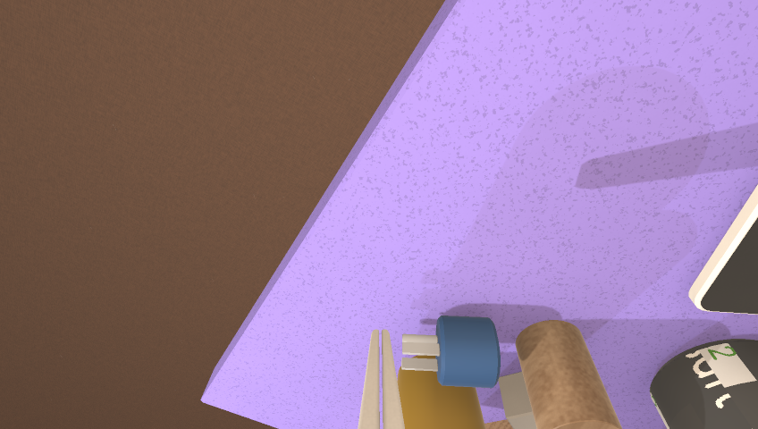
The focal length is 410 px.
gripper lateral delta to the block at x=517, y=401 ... right: 0.079 meters
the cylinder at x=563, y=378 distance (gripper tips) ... 0.115 meters
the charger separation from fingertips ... 0.083 meters
